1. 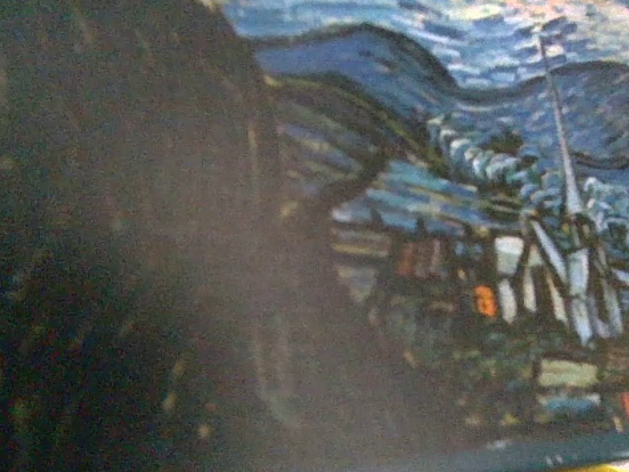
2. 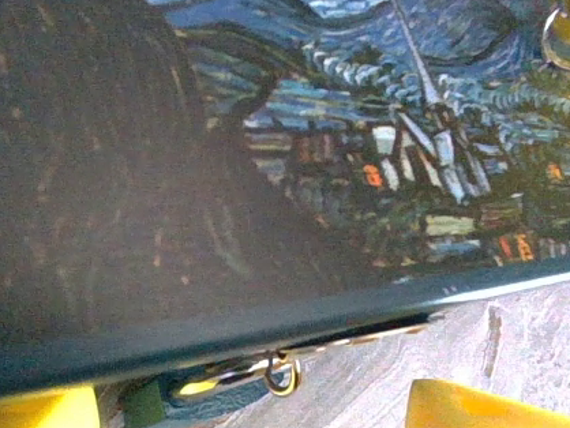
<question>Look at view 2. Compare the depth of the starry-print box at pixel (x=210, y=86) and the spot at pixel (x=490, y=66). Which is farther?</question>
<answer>spot at pixel (x=490, y=66)</answer>
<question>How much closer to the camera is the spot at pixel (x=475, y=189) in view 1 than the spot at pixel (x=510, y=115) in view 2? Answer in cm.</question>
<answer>3.2</answer>
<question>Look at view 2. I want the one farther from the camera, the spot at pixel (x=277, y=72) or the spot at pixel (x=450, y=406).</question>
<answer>spot at pixel (x=450, y=406)</answer>
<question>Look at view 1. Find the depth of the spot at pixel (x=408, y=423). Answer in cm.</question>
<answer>3.9</answer>
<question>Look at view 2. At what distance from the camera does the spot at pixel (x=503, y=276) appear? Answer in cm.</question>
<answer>6.5</answer>
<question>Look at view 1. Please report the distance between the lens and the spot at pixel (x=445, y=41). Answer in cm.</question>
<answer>5.0</answer>
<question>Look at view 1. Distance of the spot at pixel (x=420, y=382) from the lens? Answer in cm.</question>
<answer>4.0</answer>
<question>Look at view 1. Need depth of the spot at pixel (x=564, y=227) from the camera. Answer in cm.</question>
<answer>5.2</answer>
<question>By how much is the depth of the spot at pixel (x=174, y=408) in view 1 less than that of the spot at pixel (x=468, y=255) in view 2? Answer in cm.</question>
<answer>3.1</answer>
